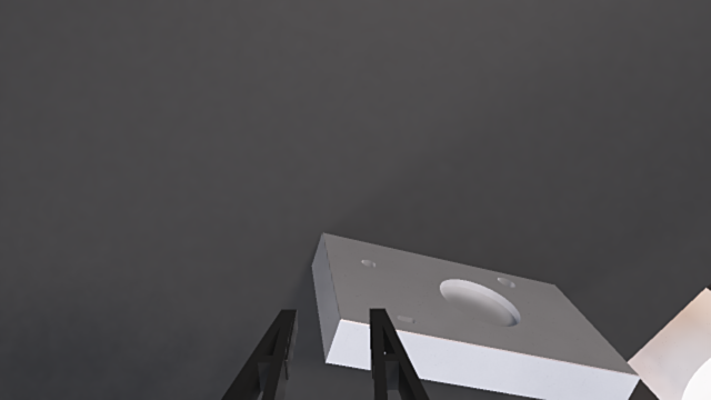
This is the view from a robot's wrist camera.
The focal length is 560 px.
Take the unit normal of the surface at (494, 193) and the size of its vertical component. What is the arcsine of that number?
90°
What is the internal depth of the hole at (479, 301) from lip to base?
4 millimetres
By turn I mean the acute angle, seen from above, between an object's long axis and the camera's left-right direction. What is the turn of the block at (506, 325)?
17°
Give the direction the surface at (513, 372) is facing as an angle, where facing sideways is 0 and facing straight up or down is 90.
90°
